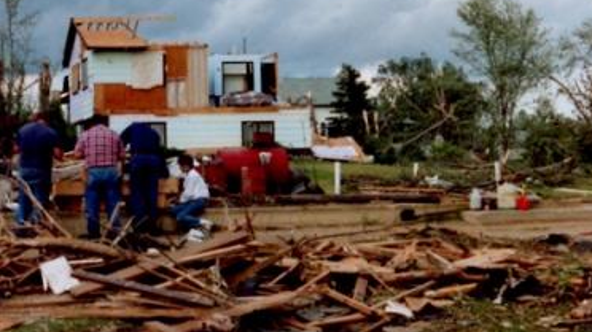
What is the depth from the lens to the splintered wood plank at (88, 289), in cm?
1135.9
